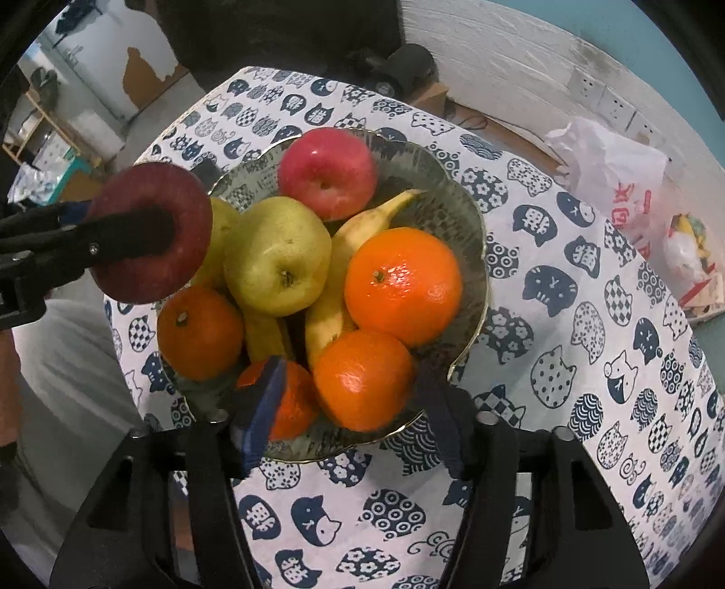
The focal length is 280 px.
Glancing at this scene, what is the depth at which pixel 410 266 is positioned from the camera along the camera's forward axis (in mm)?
133

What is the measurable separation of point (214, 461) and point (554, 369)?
0.184 m

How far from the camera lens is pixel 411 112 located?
9.00 inches

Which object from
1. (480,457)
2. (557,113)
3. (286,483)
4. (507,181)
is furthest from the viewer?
(557,113)

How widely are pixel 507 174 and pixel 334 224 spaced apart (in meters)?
0.151

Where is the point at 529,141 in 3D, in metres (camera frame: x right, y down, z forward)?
(0.503, -0.428, 0.582)

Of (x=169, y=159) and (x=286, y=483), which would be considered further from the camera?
(x=169, y=159)

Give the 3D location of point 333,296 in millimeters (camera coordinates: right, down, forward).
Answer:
(-10, 2, 169)

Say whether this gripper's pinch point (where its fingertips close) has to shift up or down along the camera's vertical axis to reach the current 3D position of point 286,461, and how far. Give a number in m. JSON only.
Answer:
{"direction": "down", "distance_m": 0.048}

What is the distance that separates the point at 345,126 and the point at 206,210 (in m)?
0.207

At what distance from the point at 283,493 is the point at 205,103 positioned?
1.740 ft

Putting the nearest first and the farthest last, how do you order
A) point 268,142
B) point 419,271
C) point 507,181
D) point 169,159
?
point 419,271 < point 507,181 < point 268,142 < point 169,159

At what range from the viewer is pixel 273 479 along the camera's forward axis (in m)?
0.162

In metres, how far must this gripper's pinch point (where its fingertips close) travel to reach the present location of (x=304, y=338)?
0.061

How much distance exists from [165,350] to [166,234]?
9.2 centimetres

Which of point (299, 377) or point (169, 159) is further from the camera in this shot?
point (169, 159)

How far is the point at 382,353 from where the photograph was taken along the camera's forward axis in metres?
0.119

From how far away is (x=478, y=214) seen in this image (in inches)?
5.68

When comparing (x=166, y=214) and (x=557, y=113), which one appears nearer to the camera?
(x=166, y=214)

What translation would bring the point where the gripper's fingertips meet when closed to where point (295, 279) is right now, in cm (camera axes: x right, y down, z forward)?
(-2.7, -4.3, 0.2)

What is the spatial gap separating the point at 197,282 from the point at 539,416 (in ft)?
0.807

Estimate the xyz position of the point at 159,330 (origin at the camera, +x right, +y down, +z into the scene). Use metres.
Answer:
(-0.124, 0.025, 0.150)

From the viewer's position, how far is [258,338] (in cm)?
17.4

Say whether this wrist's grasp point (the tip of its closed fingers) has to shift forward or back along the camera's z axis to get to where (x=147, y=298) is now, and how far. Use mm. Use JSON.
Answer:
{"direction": "back", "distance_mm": 22}

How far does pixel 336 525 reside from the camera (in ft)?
0.437

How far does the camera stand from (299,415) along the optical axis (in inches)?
5.10

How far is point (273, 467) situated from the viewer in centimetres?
16.6
